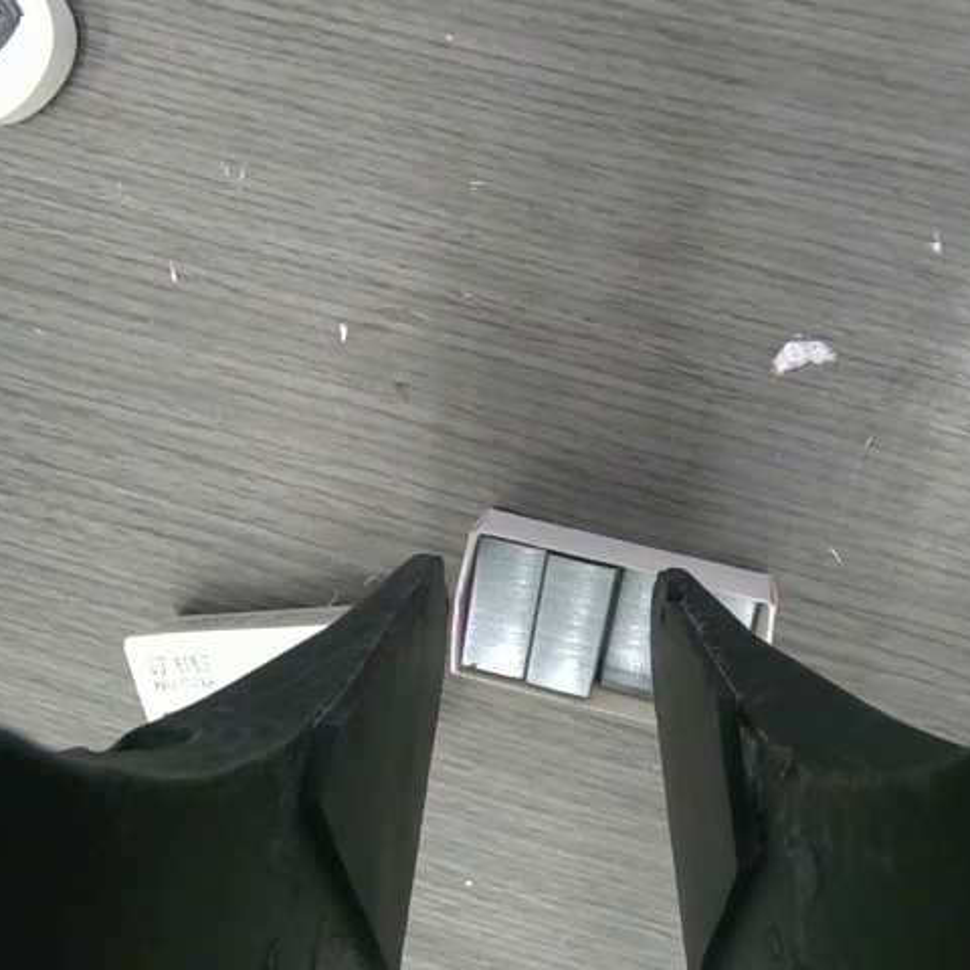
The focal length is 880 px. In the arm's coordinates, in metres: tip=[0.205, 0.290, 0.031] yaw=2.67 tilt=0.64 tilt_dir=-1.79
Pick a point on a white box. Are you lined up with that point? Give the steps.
White box: pixel (197, 655)
Going straight down, the gripper lands at: (552, 573)
Offset right in the picture: about -0.071 m
Offset up in the picture: about -0.022 m
Picture right, in the arm's axes = (cos(yaw), sin(yaw)) = (cos(2.67), sin(2.67)) = (-0.891, 0.454)
Picture up, in the arm's axes = (-sin(yaw), cos(yaw)) = (-0.454, -0.891)
Move = offset right * picture right + offset up * picture up = -0.071 * (-0.891, 0.454) + (-0.022) * (-0.454, -0.891) = (0.073, -0.013) m
New position = tip + move = (0.205, 0.290) + (0.073, -0.013) = (0.278, 0.277) m
Length of the move = sqrt(0.073^2 + (-0.013)^2) = 0.074 m
Lined up (within 0.02 m)? 0.074 >= 0.02, so no
